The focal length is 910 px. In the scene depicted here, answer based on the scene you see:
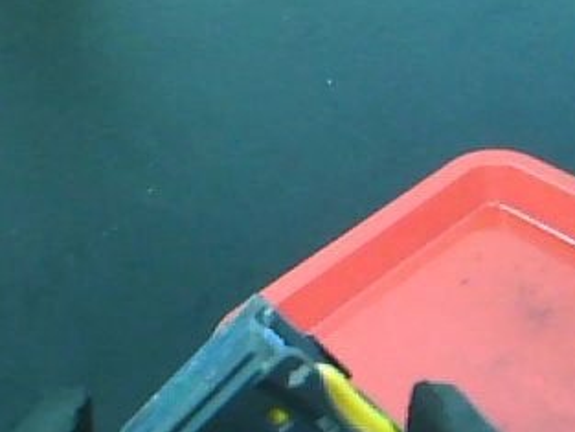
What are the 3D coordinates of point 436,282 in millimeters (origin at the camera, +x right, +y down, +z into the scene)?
(91, 41, 564)

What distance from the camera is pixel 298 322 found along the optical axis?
1.746ft

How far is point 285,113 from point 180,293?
20.7 cm

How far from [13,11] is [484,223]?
540mm

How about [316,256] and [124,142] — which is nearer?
[316,256]

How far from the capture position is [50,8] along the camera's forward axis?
2.963 feet

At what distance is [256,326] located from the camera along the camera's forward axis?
0.417 ft

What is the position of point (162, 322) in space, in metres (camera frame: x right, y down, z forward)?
(-0.077, 0.066, 0.561)

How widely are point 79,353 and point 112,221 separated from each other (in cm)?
12.2

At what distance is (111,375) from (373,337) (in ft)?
0.508

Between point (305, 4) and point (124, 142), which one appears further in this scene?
point (305, 4)

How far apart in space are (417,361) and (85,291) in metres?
0.219

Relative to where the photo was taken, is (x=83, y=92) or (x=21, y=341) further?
(x=83, y=92)

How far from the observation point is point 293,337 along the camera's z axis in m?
0.132

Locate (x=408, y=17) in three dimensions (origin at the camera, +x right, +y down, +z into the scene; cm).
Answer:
(10.7, -17.6, 82.5)

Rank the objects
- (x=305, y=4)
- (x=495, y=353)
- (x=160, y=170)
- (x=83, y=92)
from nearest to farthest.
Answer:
(x=495, y=353) < (x=160, y=170) < (x=83, y=92) < (x=305, y=4)

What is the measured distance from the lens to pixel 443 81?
0.742 meters

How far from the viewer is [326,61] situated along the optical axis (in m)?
0.779

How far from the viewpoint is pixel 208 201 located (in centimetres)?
64.8

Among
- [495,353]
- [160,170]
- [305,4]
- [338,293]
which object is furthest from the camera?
[305,4]

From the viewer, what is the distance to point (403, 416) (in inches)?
19.21

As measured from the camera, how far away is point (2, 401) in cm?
52.5

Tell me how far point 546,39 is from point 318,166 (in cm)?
24.5
